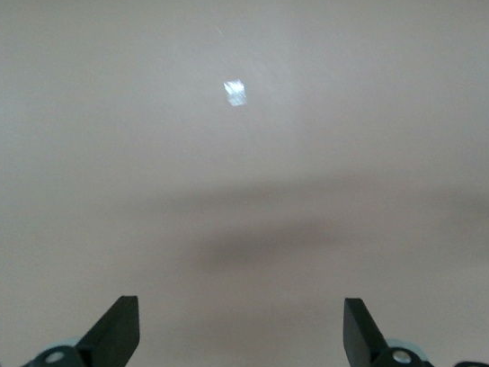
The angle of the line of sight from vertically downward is 12°.
